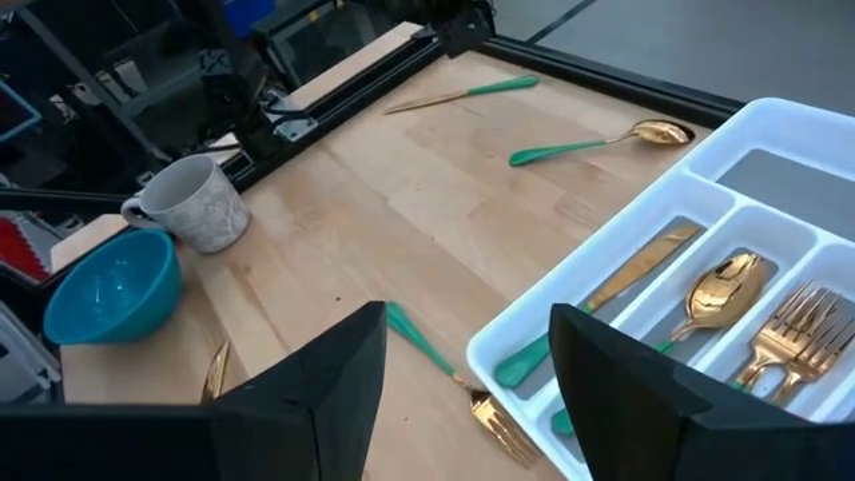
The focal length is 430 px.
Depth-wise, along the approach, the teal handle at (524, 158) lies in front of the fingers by 42.1 cm.
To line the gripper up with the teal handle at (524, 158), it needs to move 10.4 cm to the right.
